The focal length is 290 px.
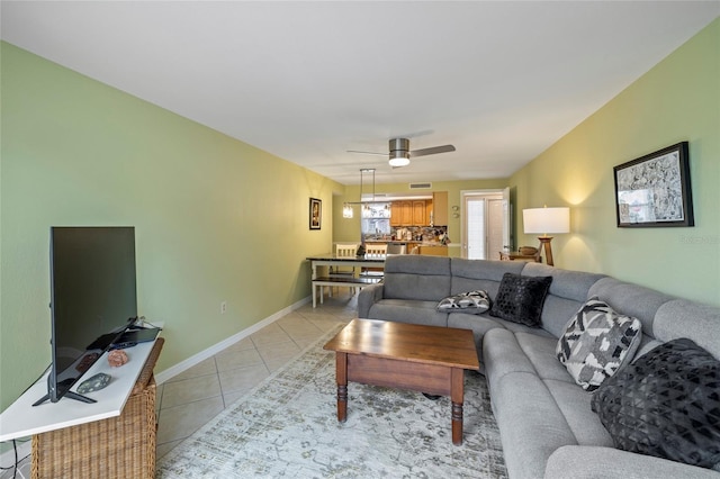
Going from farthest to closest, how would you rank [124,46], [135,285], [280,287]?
[280,287] > [135,285] > [124,46]

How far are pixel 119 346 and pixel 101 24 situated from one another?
71.8 inches

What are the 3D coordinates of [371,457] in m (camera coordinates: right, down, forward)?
(0.07, 1.25, 1.66)

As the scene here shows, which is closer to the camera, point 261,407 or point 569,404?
point 569,404

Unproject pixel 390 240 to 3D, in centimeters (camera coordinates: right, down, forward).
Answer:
(95, 2, 887)

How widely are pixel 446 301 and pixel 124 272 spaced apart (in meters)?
2.70

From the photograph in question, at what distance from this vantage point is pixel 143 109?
238 cm

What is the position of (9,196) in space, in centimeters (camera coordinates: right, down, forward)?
(-199, -25, 164)

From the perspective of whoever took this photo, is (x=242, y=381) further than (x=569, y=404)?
Yes

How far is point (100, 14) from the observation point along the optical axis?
1.41 meters

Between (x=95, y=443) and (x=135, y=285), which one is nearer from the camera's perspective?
(x=95, y=443)

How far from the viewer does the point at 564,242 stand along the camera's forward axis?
3371 mm

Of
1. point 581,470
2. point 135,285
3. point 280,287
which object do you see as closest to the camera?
point 581,470

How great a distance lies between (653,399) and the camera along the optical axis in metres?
1.07

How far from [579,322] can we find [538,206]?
2.89 meters

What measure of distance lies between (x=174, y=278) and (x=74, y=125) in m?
1.34

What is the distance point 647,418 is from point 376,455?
1.28 meters

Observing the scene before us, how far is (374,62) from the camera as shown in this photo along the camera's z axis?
184 cm

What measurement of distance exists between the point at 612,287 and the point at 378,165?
347 centimetres

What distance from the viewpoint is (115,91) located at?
7.14 ft

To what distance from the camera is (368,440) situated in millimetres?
1792

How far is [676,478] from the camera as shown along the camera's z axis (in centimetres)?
78

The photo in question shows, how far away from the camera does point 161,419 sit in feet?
6.60
